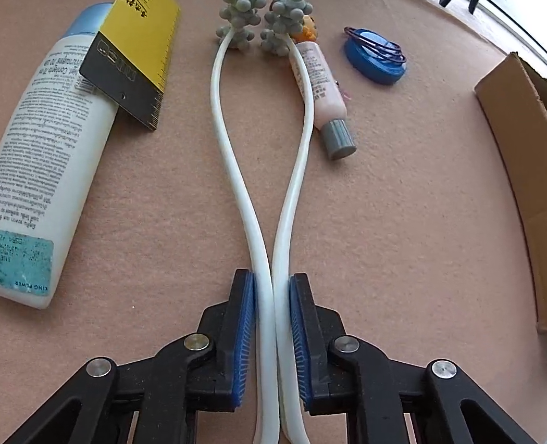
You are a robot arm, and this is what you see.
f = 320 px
the surface at <311, 302> vs the white two-arm massager located at <282, 252> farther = white two-arm massager located at <282, 252>
the surface at <399, 156> vs the surface at <75, 36> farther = surface at <399, 156>
the surface at <195, 153> vs the surface at <54, 206> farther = surface at <195, 153>
the surface at <413, 47> vs the surface at <135, 397> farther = surface at <413, 47>
estimated 3D distance, the white two-arm massager located at <282, 252> to the surface at <311, 302> (cm) = 3.2
distance the surface at <75, 36> to the surface at <54, 206> (cm) = 7.9
direct distance the surface at <195, 153>–the surface at <135, 397> (cm) = 10.5
